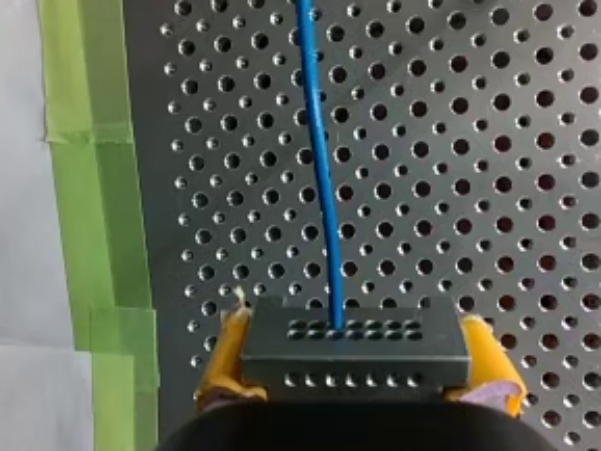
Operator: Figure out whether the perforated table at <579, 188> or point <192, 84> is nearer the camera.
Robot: the perforated table at <579, 188>
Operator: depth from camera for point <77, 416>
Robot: roughly 37.9 centimetres
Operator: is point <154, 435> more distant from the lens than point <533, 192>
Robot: yes
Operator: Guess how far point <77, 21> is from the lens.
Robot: roughly 35.2 centimetres
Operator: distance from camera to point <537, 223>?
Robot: roughly 30.5 centimetres
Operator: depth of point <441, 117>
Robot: roughly 31.0 centimetres
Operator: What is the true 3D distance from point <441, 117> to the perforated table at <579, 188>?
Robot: roughly 7.5 centimetres
